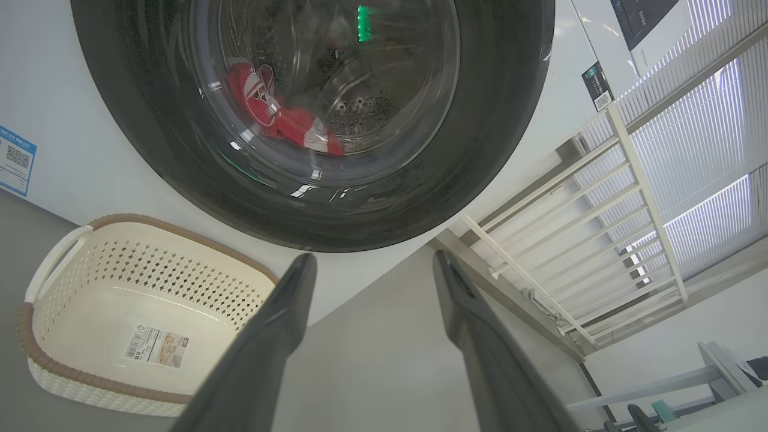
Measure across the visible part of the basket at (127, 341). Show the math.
Real size ≈ 25.0 cm
Opposite edges: (100, 406), (177, 227)
Apparent size = sqrt((177 - 100)^2 + (406 - 227)^2) = 195 px
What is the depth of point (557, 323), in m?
2.523
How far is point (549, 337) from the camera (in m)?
2.372
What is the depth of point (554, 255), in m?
2.062
